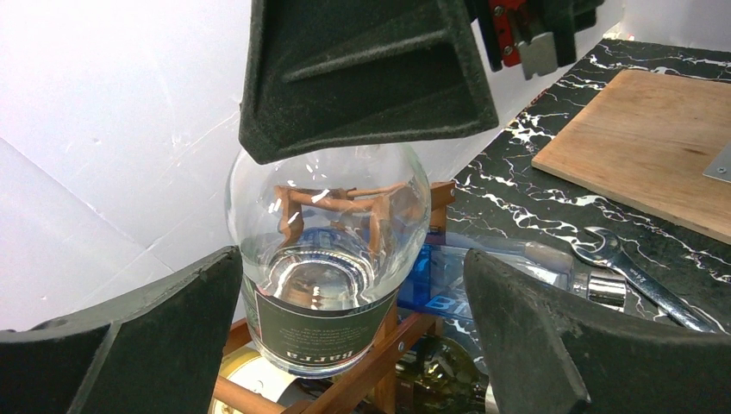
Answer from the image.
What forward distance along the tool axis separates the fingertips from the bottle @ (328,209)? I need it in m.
0.009 meters
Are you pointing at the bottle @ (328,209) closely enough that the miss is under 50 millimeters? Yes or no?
yes
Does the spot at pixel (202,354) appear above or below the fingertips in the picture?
below
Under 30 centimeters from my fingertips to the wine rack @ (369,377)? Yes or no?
yes
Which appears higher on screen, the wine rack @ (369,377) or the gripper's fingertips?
the gripper's fingertips
